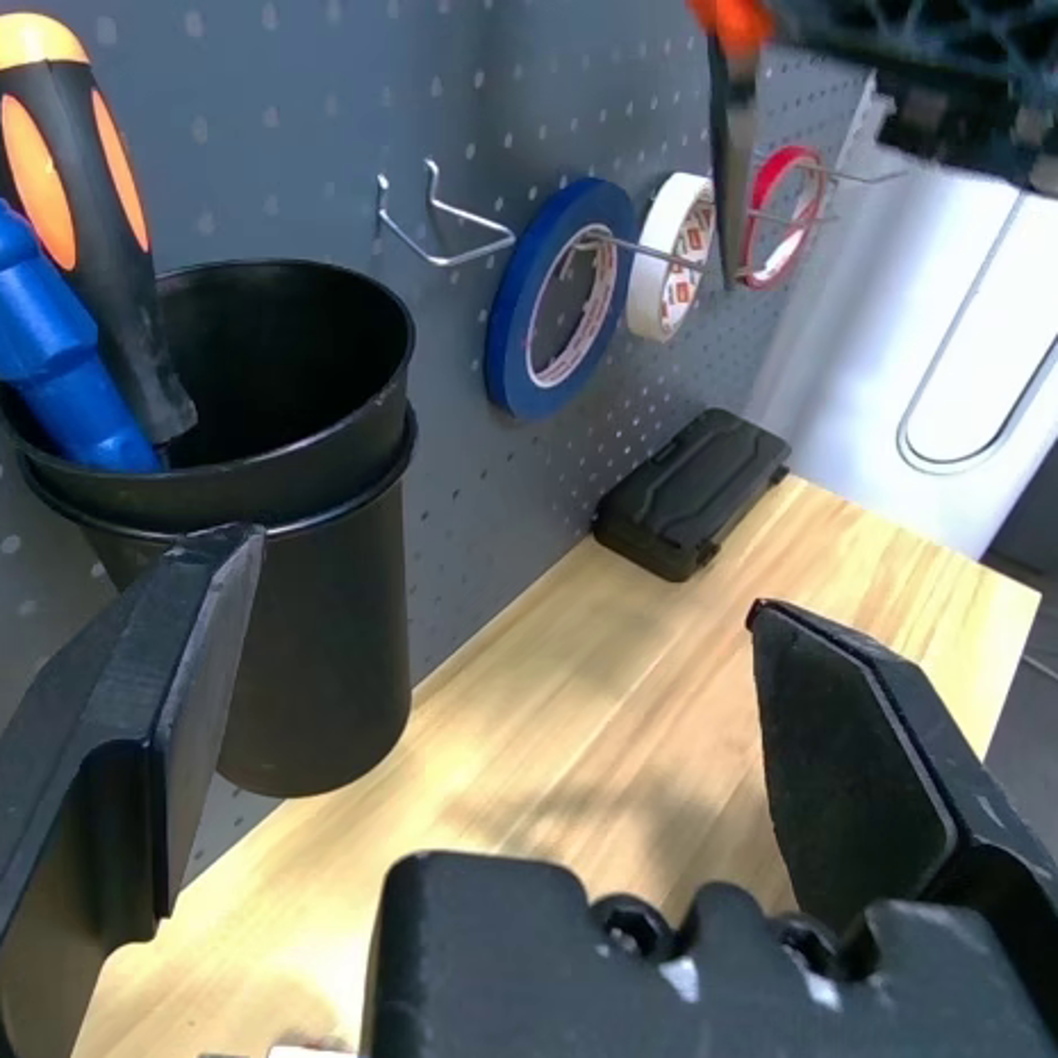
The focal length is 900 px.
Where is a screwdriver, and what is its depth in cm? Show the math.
Location: (44, 119)
Edge pixels: (44, 245), (141, 206)
Span in the image = √((141 - 44)² + (245 - 206)²) = 105 px
Actual span ≈ 2.2 cm
Depth = focal length × actual span / span in the image = 900 × 2.2 / 105 = 18.9 cm
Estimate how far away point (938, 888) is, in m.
0.081
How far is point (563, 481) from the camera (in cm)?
56.9
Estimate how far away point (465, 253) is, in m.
0.341
